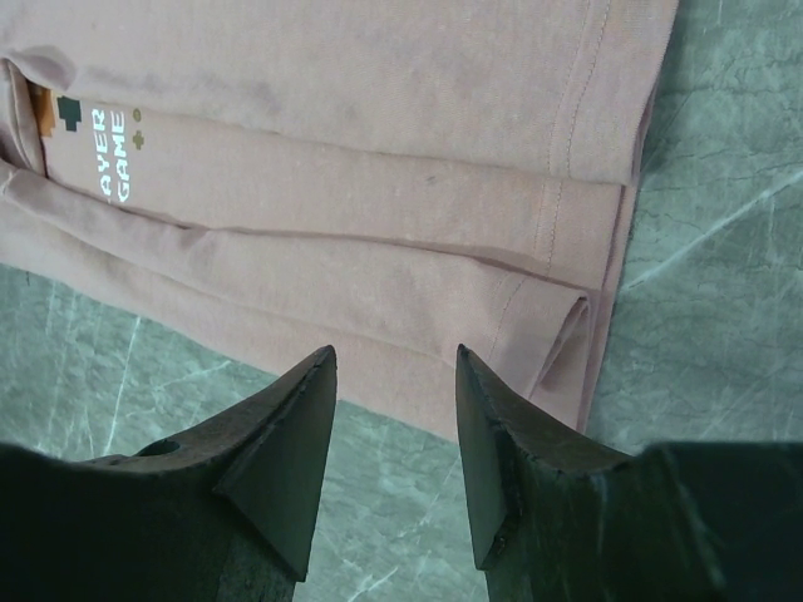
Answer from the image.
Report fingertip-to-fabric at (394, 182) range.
about 8.8 centimeters
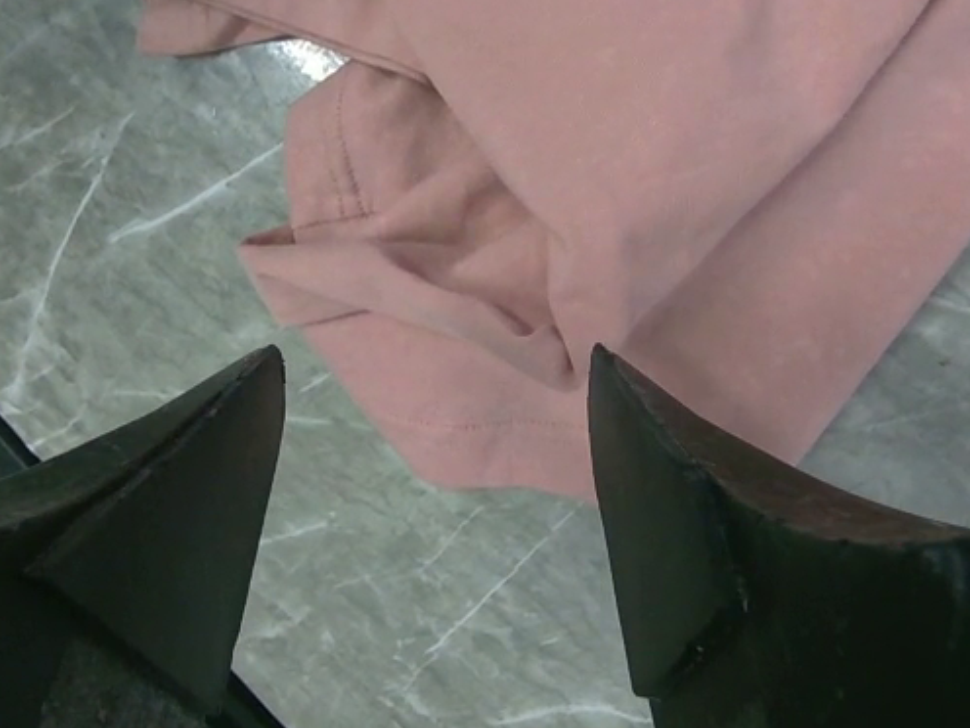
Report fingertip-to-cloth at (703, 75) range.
about 9.5 centimeters
